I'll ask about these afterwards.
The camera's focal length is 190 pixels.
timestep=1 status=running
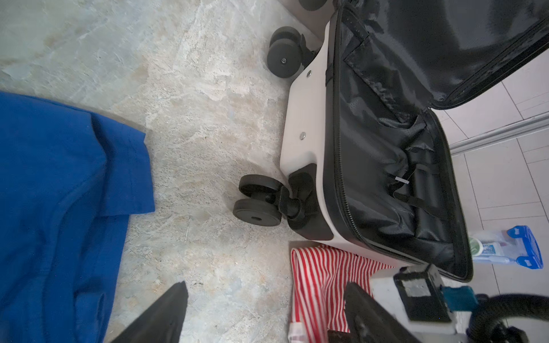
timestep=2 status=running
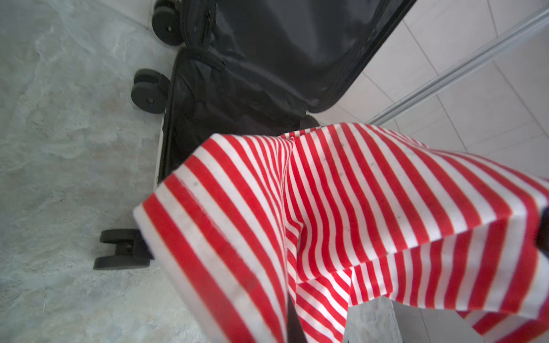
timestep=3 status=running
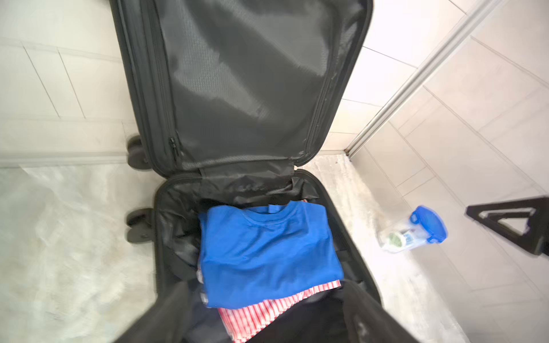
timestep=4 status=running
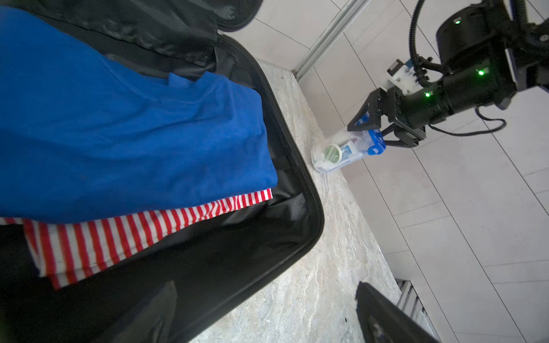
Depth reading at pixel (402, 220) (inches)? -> 22.6 inches.
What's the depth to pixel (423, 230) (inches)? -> 21.2 inches.
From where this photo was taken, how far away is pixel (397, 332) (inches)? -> 2.6 inches.
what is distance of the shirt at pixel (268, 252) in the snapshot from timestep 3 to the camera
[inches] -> 14.6 inches.
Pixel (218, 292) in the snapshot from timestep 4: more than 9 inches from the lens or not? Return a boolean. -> False
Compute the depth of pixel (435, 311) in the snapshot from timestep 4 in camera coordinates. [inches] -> 21.4 inches.
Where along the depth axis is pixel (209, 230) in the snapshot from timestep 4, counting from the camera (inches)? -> 10.3 inches.
